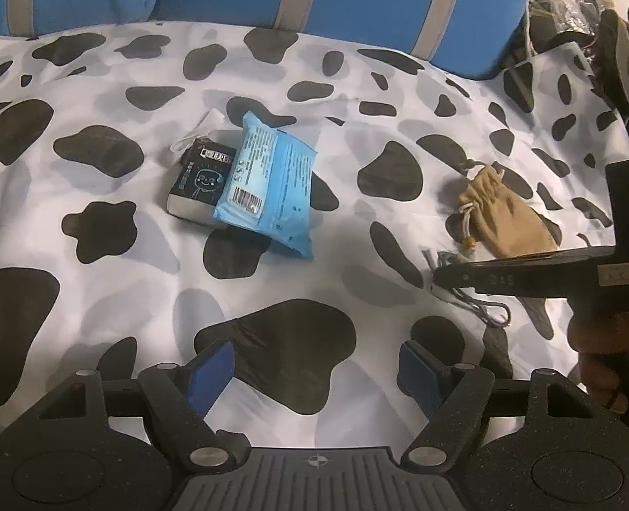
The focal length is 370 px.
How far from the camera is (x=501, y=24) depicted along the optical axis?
0.486m

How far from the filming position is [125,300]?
0.696 feet

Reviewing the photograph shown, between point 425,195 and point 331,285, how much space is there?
0.513ft

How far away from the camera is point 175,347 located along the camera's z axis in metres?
0.209

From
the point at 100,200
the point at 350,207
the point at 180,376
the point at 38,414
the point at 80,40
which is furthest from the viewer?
the point at 80,40

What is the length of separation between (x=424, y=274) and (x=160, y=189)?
22.6 centimetres

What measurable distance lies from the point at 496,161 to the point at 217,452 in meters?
0.468

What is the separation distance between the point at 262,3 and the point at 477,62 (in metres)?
0.380

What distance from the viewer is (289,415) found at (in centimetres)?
20.6

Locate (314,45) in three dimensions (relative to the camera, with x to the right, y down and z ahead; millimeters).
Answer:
(-1, -292, 455)

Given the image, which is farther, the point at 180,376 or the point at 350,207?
the point at 350,207

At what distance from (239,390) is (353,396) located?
74 mm

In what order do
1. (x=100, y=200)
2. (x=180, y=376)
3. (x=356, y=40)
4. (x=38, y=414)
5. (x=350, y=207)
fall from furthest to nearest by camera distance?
(x=356, y=40) > (x=350, y=207) > (x=100, y=200) > (x=180, y=376) > (x=38, y=414)

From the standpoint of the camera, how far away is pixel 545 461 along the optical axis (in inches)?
1.98

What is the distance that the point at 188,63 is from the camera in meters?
0.359

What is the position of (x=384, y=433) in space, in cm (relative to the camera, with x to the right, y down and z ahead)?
(4.7, 11.8, 22.2)

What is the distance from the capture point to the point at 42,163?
23.7cm

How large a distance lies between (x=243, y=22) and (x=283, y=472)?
0.531 m

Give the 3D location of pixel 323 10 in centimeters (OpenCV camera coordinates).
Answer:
(1.3, -34.6, 43.8)

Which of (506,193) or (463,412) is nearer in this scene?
(463,412)

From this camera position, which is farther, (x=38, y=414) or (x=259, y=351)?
(x=259, y=351)

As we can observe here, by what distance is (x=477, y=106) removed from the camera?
18.82 inches

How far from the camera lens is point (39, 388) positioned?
16.5cm
